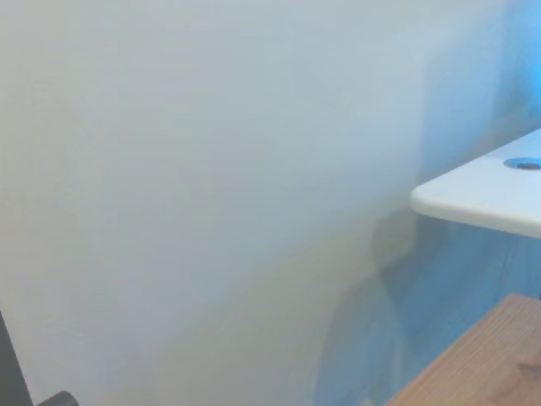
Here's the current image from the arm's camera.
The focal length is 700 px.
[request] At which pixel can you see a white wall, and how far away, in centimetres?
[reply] [184, 175], 72.4 cm
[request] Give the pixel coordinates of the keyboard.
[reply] No keyboard visible
